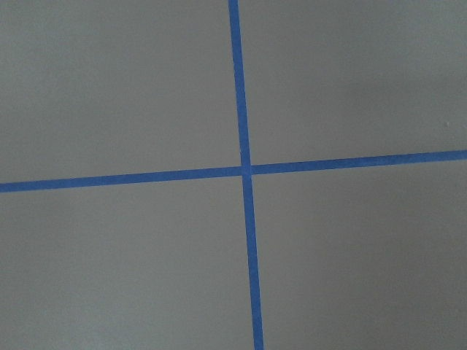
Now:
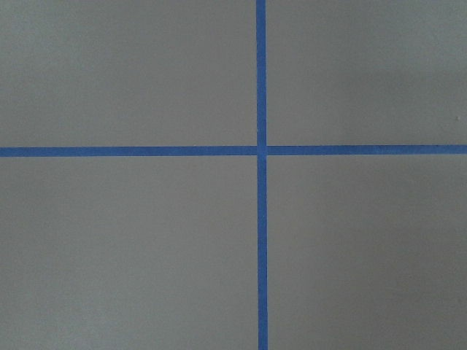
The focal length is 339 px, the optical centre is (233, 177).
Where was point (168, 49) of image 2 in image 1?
[147, 74]
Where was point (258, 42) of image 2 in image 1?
[236, 61]
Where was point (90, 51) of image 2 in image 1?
[69, 82]
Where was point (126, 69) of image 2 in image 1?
[106, 98]
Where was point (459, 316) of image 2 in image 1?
[459, 327]
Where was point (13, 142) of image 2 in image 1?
[2, 177]
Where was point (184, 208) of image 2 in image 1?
[173, 232]
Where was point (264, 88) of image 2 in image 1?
[245, 107]
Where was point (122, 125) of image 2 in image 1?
[106, 154]
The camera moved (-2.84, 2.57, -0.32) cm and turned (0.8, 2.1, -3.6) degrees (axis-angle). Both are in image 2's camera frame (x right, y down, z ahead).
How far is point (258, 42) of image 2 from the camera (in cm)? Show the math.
Match in image 1: (236, 61)
Lens distortion: small
Corrected for the turn = (236, 61) rotated by (-0.8, -2.1, 3.6) degrees = (231, 66)
Disparity in x = 231 - 258 = -27 px
Pixels from centre = 231 - 233 = -2 px
Depth = (focal length * move right - pixels from centre * move ahead) / disparity = (339 * (-2.84) - (-2) * (-0.32)) / (-27) = (-962.76 - 0.64) / (-27) = -963.4 / (-27) = 35.7 cm
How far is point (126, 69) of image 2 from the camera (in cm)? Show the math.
Match in image 1: (106, 98)
Lens distortion: small
Corrected for the turn = (106, 98) rotated by (-0.8, -2.1, 3.6) degrees = (97, 94)
Disparity in x = 97 - 126 = -29 px
Pixels from centre = 97 - 233 = -136 px
Depth = (focal length * move right - pixels from centre * move ahead) / disparity = (339 * (-2.84) - (-136) * (-0.32)) / (-29) = (-962.76 - 43.52) / (-29) = -1006.28 / (-29) = 34.7 cm
